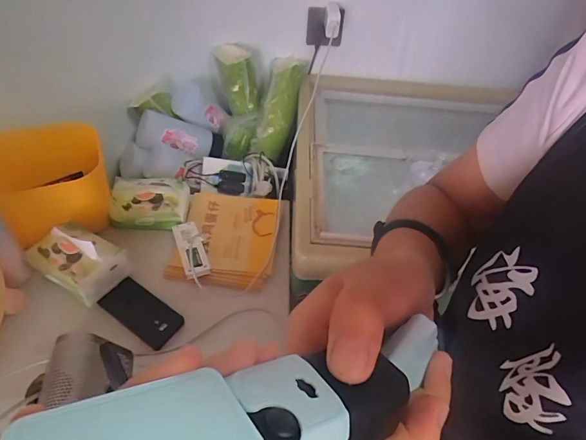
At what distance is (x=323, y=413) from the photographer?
12.2cm

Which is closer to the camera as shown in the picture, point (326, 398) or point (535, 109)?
point (326, 398)

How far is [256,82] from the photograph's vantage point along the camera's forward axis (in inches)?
38.42

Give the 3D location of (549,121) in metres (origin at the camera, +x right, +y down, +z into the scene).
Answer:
(0.170, -0.065, 0.260)

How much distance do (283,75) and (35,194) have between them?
58.5 cm

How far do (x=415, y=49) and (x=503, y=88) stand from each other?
260mm

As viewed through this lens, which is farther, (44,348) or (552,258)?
(44,348)

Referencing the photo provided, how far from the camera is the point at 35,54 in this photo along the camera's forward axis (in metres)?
0.692

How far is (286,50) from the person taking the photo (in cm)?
118.2

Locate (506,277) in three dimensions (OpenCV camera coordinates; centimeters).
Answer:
(13.1, 3.5, 24.1)

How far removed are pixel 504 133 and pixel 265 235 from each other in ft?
1.741

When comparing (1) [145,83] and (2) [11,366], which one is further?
(1) [145,83]

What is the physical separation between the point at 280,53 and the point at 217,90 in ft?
1.055

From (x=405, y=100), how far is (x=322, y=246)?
56.6 cm

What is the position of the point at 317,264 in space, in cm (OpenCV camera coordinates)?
(4.0, 7.3, 64.4)

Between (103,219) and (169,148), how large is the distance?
232 millimetres

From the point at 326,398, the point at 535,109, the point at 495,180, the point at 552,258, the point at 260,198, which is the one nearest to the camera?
the point at 326,398

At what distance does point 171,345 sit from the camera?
2.055 feet

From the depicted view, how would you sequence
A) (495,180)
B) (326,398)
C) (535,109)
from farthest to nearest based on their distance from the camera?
(495,180) → (535,109) → (326,398)

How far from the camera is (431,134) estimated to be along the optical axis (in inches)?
40.14

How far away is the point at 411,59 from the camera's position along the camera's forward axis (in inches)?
39.38

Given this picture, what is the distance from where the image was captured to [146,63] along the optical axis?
0.838 metres

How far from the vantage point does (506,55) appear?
1024mm
